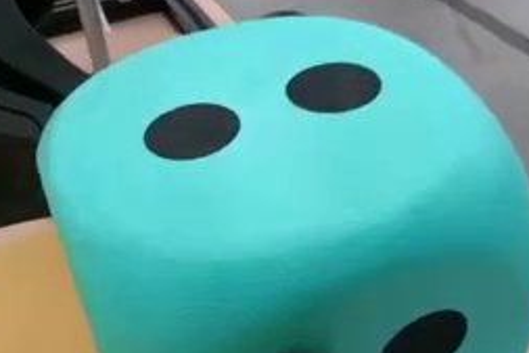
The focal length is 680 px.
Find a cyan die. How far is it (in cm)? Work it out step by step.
Location: (287, 184)
Edges: (83, 298), (527, 187)
Size in pixels = √((527 − 83)² + (298 − 187)²) = 458 px
Actual size ≈ 7.6 cm
Depth = focal length × actual size / size in pixels = 680 × 7.6 / 458 = 11.3 cm
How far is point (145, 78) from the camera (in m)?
0.132
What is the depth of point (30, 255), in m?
0.358
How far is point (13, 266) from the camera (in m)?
0.354
